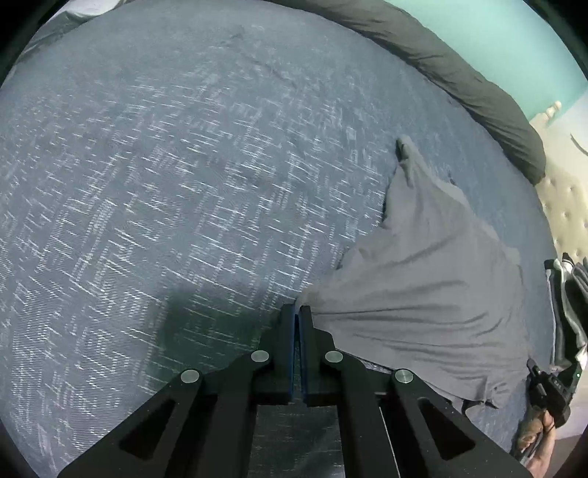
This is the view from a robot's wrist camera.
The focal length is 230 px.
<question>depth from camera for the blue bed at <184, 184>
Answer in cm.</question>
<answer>I'd estimate 10.8 centimetres.</answer>
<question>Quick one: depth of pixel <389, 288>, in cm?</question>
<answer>13.2 centimetres.</answer>
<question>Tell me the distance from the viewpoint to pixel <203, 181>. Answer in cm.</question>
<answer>11.2 centimetres, roughly.</answer>
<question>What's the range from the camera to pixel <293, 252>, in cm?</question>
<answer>Depth: 12.0 centimetres.</answer>
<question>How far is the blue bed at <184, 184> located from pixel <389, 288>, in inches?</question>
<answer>Just about 5.3 inches.</answer>
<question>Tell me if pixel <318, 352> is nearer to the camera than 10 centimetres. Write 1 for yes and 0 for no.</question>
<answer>1</answer>
